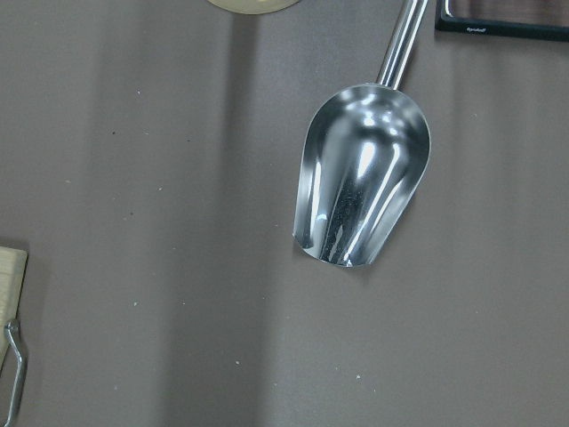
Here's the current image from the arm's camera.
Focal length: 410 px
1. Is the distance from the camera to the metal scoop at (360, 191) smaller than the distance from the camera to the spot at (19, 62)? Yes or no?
yes
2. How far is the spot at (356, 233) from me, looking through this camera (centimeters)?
Roughly 33.5 cm from the viewpoint.
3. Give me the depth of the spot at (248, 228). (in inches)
14.3 in.
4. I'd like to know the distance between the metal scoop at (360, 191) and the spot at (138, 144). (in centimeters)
roughly 20.4 cm
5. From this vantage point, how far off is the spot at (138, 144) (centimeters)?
Somewhere near 37.4 cm.
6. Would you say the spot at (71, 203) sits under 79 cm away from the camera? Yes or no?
yes
